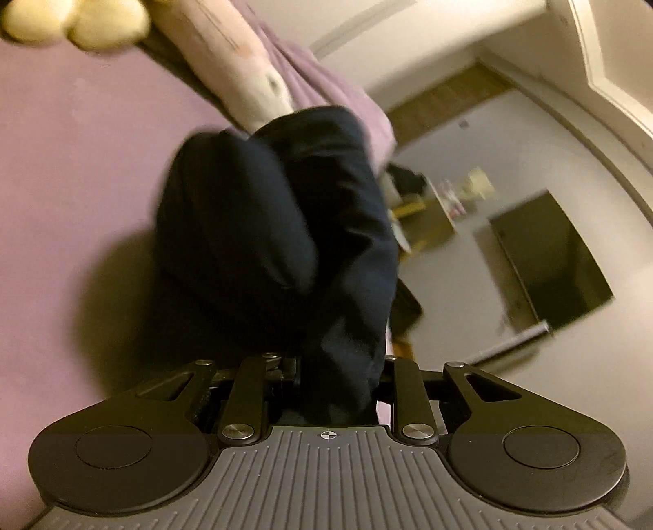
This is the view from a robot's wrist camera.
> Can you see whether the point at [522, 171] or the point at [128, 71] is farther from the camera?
the point at [522, 171]
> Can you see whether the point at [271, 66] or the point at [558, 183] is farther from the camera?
the point at [558, 183]
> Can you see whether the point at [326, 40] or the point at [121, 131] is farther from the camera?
the point at [326, 40]
